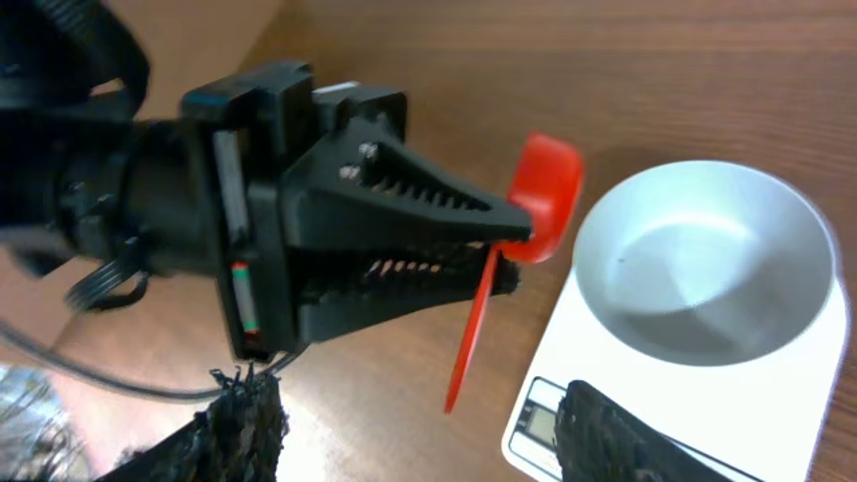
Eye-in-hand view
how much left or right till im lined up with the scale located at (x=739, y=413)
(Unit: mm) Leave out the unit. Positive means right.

+177

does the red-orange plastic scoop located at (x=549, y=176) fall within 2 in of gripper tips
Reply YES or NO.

NO

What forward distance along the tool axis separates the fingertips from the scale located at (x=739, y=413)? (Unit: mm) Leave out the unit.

109

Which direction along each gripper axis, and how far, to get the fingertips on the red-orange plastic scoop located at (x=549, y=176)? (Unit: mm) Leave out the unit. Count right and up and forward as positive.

[+47, +24, +90]

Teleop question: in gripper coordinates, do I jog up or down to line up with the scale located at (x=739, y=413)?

down

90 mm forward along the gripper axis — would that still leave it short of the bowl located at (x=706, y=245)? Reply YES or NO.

YES

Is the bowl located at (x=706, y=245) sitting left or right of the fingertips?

right

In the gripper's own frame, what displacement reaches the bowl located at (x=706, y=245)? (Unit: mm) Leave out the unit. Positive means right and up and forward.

[+174, -44, +172]

